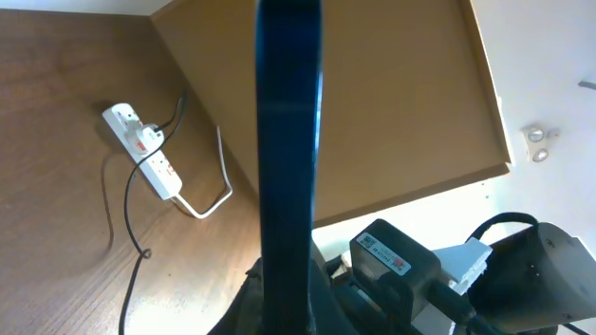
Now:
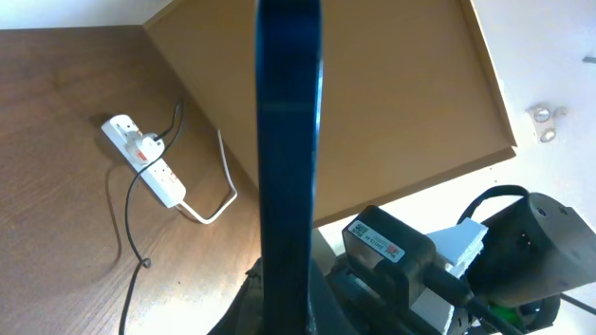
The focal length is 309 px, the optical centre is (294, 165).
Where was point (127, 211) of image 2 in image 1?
[122, 199]
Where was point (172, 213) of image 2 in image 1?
[166, 205]
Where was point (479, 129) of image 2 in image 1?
[476, 143]
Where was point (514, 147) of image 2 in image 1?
[508, 164]
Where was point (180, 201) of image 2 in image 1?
[176, 194]
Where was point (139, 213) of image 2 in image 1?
[135, 202]
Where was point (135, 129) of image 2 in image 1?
[135, 118]
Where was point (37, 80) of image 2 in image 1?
[41, 62]
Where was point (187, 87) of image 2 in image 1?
[189, 81]
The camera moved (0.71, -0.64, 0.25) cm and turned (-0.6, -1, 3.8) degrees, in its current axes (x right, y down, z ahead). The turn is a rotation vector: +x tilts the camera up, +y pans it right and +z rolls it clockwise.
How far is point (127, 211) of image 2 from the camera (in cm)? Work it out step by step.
In image 1: (122, 199)
Lens distortion: small
With the camera's turn undone = (122, 199) rotated by (0.6, 1, -3.8) degrees = (132, 206)
Disparity in x = 132 - 127 = 5 px, too small to triangulate
Depth: about 54.2 cm
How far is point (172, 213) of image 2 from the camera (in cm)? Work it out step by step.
In image 1: (166, 205)
Lens distortion: small
With the camera's turn undone = (166, 205) rotated by (0.6, 1, -3.8) degrees = (175, 210)
Disparity in x = 175 - 172 = 3 px, too small to triangulate
Depth: about 64.0 cm
